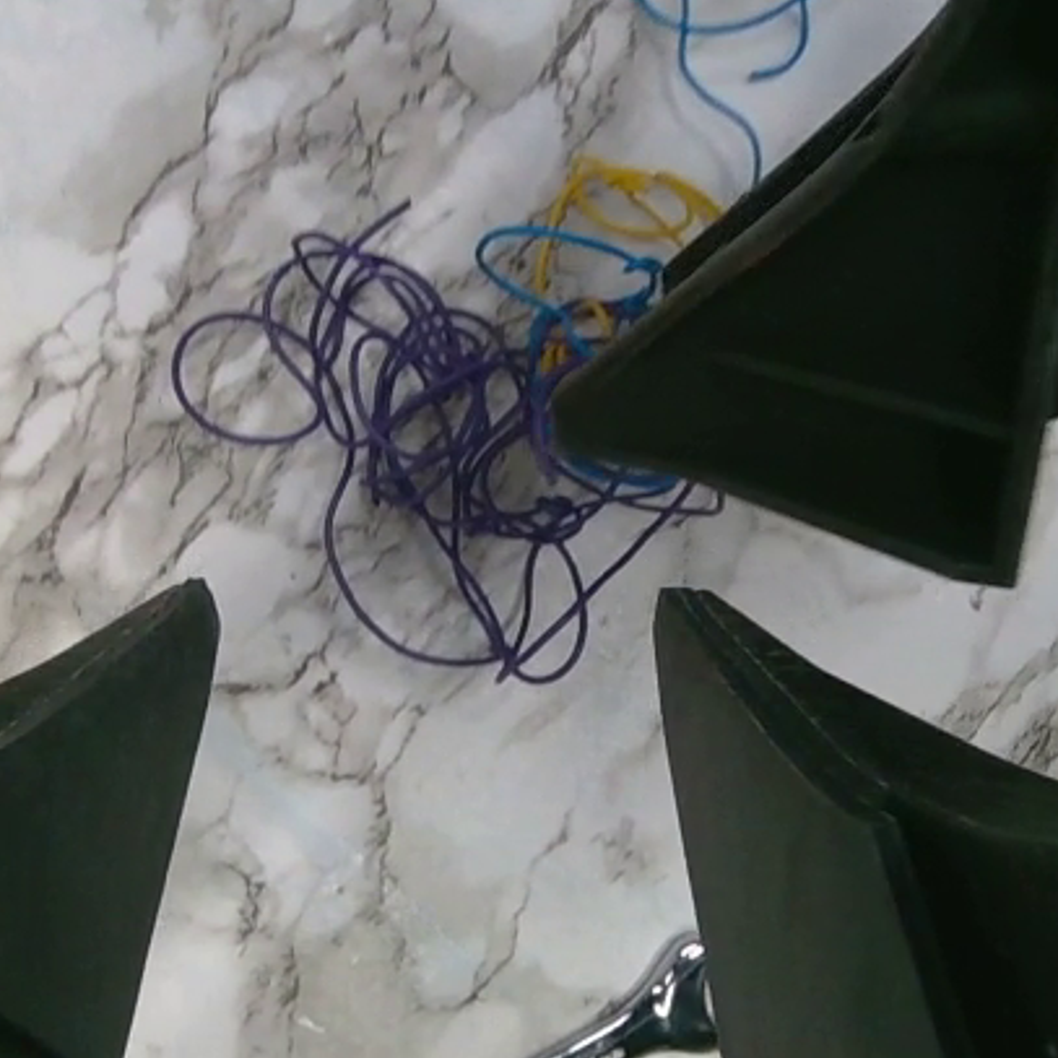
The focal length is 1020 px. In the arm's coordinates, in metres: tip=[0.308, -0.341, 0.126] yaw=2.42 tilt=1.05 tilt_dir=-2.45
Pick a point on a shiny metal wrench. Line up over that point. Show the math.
Shiny metal wrench: at (666, 1015)
Spot straight below the gripper: (346, 628)
Offset right in the image ≈ 0.084 m
Offset up in the image ≈ -0.097 m
Image right, in the arm's axes = (cos(yaw), sin(yaw)) = (cos(2.42), sin(2.42)) = (-0.751, 0.661)
Image up, in the arm's axes = (-sin(yaw), cos(yaw)) = (-0.661, -0.751)
Move = offset right × image right + offset up × image up = 0.084 × (-0.751, 0.661) + (-0.097) × (-0.661, -0.751) = (0.001, 0.128) m
Goal = tip + move = (0.308, -0.341) + (0.001, 0.128) = (0.309, -0.213) m
Distance to move = √(0.001² + 0.128²) = 0.128 m
Lined up before the move (within 0.02 m)? 0.128 ≥ 0.02, so no
